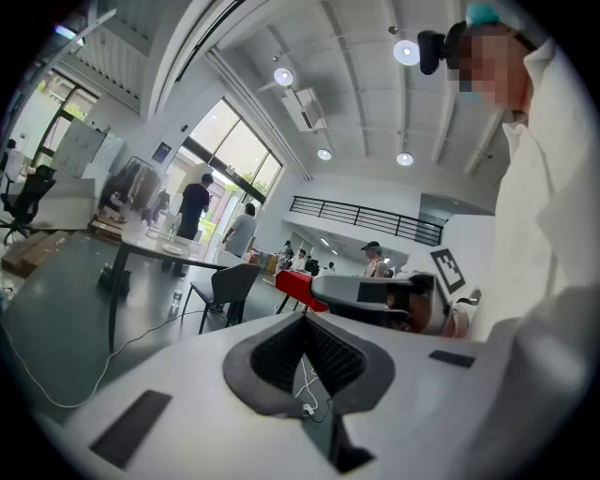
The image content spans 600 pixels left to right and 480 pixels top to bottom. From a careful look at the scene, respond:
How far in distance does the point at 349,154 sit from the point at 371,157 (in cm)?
101.0

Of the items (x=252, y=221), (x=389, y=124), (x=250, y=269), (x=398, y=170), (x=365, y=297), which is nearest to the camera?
(x=365, y=297)

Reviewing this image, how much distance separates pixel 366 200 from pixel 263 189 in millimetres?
4073

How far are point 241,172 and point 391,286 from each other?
536.8 cm

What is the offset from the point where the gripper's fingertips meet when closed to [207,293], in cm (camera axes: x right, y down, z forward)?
(-79.5, 39.6, 90.6)

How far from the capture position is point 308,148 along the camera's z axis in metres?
5.976

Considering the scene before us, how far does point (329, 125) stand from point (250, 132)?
2929 mm

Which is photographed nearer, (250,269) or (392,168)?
(250,269)

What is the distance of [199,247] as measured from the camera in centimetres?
116.7

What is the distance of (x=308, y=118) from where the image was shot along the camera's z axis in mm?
3229

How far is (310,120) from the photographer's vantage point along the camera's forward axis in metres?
3.301

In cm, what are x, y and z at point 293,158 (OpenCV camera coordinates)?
(-32.1, -344.3, 546.3)

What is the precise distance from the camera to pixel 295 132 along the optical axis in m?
5.125

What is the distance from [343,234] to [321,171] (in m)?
3.540

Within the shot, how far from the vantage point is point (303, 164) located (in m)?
6.076

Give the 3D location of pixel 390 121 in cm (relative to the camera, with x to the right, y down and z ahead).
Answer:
(297.4, -399.2, 340.9)

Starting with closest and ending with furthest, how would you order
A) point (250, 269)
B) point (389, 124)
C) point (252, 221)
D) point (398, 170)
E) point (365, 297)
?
point (365, 297)
point (250, 269)
point (252, 221)
point (389, 124)
point (398, 170)

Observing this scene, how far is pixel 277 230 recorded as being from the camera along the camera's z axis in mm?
6150

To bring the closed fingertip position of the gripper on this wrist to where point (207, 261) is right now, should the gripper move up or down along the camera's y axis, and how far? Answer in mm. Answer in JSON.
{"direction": "down", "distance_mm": 100}

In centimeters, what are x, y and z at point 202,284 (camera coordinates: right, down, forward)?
(-92.4, 41.5, 113.7)

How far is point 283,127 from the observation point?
452.2 cm

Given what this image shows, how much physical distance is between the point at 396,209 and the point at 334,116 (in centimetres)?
401.3

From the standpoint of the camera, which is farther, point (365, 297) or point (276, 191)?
point (276, 191)

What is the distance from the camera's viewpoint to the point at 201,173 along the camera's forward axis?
206.6 centimetres

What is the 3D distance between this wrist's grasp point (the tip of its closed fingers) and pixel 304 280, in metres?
1.935

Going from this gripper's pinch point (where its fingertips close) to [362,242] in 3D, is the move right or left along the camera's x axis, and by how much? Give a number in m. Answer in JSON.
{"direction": "right", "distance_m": 2.190}

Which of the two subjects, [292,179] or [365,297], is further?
[292,179]
